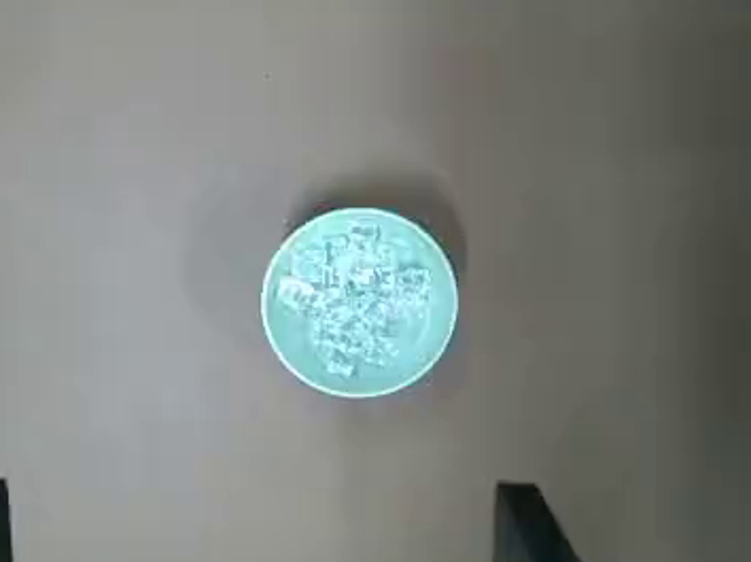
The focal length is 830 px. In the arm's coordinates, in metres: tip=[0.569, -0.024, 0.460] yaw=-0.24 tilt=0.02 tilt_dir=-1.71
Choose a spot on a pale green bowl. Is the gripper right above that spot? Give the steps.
Pale green bowl: pixel (285, 327)
Going straight down, the gripper lands at: (298, 207)
Error right in the picture ≈ -0.010 m
Error up in the picture ≈ -0.085 m
Picture right, in the arm's axes = (cos(yaw), sin(yaw)) = (cos(-0.24), sin(-0.24)) = (0.971, -0.238)
Picture up, in the arm's axes = (-sin(yaw), cos(yaw)) = (0.238, 0.971)
Move = error right · picture right + error up · picture up = -0.010 · (0.971, -0.238) + (-0.085) · (0.238, 0.971) = (-0.030, -0.080) m
Target = tip + move = (0.569, -0.024) + (-0.030, -0.080) = (0.539, -0.104) m
Length of the move = √((-0.030)² + (-0.080)²) = 0.085 m
Lined up (within 0.02 m)? 0.085 ≥ 0.02, so no
